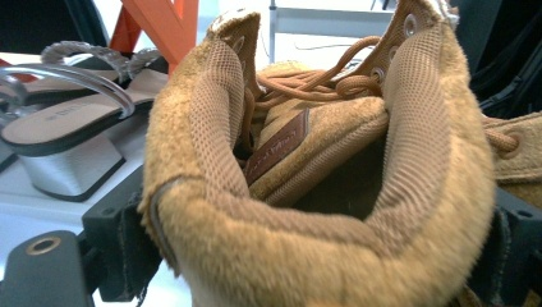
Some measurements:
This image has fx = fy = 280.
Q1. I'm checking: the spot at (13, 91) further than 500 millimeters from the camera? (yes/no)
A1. No.

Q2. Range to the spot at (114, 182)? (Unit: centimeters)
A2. 21.6 centimeters.

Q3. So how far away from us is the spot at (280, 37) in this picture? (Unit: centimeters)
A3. 192.3 centimeters.

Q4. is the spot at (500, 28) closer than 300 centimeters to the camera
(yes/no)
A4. Yes.

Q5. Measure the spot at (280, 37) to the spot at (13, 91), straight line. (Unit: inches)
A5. 74.1 inches.

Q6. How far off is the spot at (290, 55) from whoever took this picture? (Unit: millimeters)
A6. 1979 millimeters.

